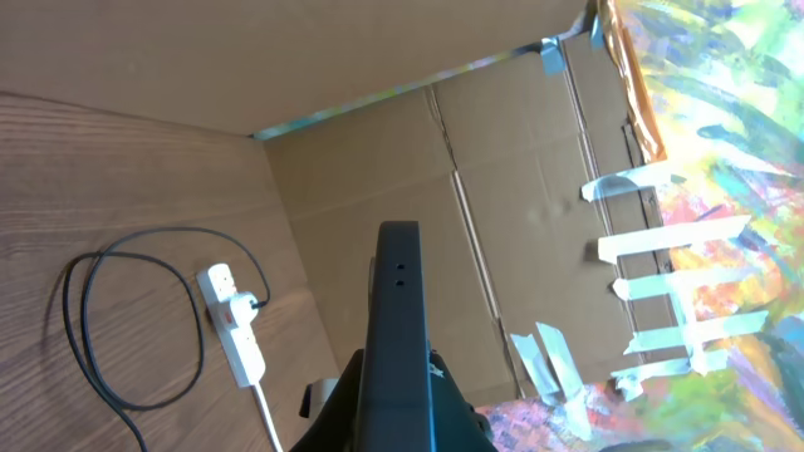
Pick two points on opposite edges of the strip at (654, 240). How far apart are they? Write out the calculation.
Physical size ≈ 32.9 cm
Endpoints: (598, 252), (747, 222)
Apparent size = √((747 - 598)² + (252 - 222)²) = 152 px
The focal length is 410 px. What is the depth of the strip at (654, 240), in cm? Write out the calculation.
Distance from the camera = focal length · physical size / apparent size = 410 · 32.9 / 152 = 88.7 cm
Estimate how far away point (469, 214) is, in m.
0.985
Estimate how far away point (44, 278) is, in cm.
42.5
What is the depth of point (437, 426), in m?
0.062
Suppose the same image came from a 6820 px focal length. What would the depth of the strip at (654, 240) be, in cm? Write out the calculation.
Distance from the camera = focal length · physical size / apparent size = 6820 · 32.9 / 152 = 1476.2 cm
